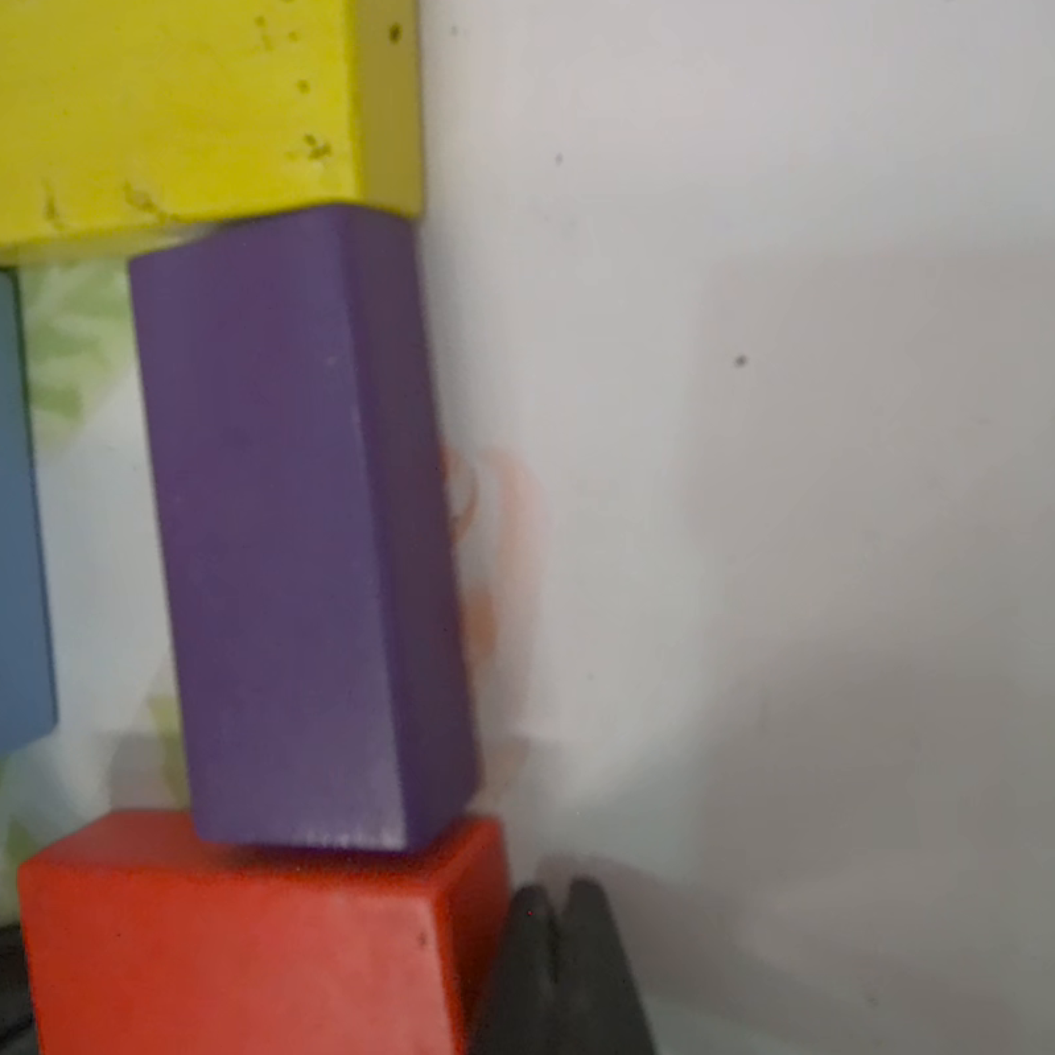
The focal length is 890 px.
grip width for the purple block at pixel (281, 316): 3.1 cm
